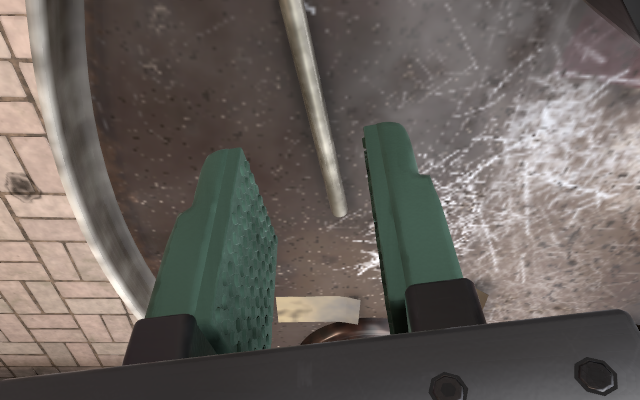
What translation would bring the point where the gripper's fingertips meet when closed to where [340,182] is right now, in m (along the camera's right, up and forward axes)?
(0.009, 0.004, 0.050)

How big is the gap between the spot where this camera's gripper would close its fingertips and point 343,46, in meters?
0.05

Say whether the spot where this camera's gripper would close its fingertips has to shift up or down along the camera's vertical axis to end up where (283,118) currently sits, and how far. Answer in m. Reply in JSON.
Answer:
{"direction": "up", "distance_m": 0.026}

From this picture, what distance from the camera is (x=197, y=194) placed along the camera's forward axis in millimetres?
109

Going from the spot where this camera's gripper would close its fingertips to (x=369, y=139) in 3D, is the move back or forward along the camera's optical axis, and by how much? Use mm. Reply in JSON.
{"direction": "back", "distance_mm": 20}

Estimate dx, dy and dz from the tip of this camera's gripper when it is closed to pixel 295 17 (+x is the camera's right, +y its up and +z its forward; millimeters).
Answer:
(-6, 50, 3)

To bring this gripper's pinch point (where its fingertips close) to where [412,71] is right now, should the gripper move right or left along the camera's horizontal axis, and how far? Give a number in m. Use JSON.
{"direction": "right", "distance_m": 0.032}

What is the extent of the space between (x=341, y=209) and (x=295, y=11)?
0.08 metres

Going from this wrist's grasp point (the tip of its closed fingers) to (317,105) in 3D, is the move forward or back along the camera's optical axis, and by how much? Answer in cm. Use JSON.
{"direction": "forward", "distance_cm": 2.4}

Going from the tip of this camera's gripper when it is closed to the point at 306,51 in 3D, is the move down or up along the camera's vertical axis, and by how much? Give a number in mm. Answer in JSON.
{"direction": "up", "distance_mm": 42}

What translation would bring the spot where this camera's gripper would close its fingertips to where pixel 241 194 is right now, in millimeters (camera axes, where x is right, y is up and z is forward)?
(-18, -2, -20)

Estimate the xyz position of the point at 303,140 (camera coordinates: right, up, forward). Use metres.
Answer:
(-0.006, 0.022, 0.173)

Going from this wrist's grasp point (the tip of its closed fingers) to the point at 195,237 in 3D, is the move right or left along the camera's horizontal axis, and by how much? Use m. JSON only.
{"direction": "left", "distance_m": 0.025}

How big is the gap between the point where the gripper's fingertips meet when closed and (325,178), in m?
0.05

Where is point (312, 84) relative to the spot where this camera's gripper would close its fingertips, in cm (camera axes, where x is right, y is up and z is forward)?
(-0.1, 3.4, 1.8)

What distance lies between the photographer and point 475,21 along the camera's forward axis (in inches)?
5.65

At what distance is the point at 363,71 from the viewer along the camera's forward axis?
15.4 cm

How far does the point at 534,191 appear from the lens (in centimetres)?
19.3
